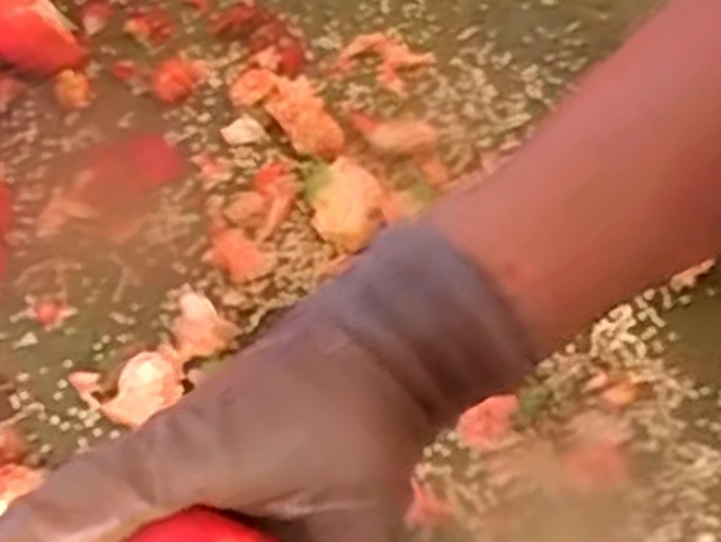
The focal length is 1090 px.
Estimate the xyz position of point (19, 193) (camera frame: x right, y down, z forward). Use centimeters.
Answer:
(-18.7, -4.2, 58.0)

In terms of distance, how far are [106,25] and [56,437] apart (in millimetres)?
276

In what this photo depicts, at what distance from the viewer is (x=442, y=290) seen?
335 mm

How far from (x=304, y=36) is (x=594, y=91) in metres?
0.33

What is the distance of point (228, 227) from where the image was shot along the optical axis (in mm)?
566

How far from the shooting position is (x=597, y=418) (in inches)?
20.44

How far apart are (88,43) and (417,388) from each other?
389 millimetres

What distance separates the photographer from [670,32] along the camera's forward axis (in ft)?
1.13

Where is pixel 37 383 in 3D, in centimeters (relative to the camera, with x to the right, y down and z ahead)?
(-15.5, 5.3, 51.8)

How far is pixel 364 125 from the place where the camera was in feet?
1.99

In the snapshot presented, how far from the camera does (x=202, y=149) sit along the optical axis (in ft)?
1.97

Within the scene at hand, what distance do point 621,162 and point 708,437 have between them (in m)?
0.23

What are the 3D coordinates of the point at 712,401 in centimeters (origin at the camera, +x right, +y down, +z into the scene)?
(16.5, 6.0, 53.4)

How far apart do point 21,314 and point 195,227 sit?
0.324 ft

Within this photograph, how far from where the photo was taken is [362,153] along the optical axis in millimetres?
600

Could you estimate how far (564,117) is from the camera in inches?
13.68

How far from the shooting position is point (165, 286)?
0.55m
